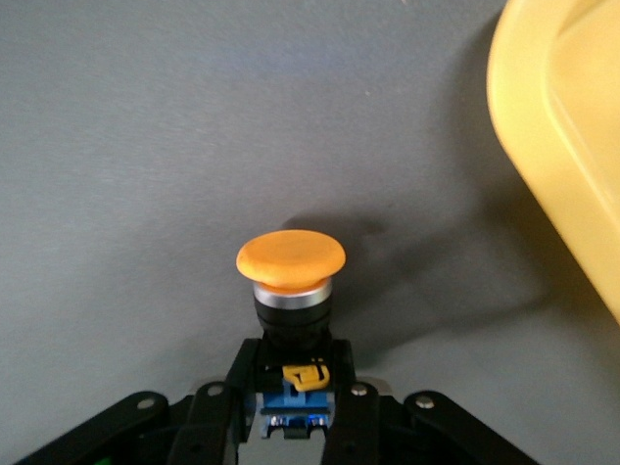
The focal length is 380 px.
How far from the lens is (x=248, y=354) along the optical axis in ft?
0.480

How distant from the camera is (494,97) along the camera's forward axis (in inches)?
4.05

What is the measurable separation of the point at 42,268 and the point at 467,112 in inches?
7.95

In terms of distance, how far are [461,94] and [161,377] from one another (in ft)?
0.635

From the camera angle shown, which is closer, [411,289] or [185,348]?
[411,289]

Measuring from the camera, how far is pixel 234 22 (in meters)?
0.133

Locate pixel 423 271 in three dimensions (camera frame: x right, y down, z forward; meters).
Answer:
(0.047, 0.016, 0.157)

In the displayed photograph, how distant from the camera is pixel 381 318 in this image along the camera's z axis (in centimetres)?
16.8

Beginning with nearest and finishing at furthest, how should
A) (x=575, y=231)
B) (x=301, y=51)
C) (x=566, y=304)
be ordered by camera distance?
(x=575, y=231) < (x=301, y=51) < (x=566, y=304)

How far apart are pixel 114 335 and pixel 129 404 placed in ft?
0.319

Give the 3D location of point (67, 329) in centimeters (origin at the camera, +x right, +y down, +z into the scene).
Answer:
(-12.6, 5.0, 19.6)

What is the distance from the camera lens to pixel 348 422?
0.314 feet

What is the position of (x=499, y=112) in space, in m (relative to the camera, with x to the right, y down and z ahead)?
(0.052, -0.033, 0.104)

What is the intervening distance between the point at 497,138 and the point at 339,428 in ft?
0.359

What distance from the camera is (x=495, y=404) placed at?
0.177 m

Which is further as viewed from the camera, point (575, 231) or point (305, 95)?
point (305, 95)

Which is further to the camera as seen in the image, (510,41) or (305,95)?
(305,95)

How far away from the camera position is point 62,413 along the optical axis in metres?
0.220

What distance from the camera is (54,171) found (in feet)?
0.538

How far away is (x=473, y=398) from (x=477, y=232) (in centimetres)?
8.5

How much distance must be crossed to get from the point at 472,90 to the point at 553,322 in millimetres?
103

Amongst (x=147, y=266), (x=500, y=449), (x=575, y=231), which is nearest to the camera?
(x=500, y=449)

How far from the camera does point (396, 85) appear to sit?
0.436ft
